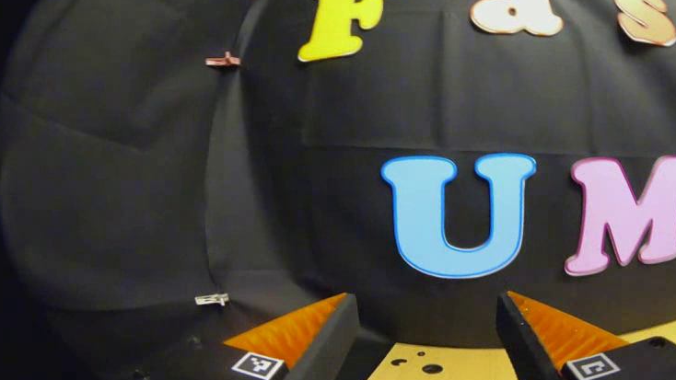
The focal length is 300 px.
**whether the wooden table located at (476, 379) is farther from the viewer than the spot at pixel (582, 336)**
yes

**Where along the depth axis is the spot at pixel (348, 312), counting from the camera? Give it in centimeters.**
roughly 14.1 centimeters

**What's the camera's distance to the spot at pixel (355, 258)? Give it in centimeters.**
roughly 63.5 centimeters

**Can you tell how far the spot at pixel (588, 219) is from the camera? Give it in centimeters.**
roughly 41.4 centimeters

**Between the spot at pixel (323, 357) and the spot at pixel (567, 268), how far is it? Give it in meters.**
roughly 0.570 meters

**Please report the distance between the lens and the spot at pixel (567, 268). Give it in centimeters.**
roughly 43.4 centimeters

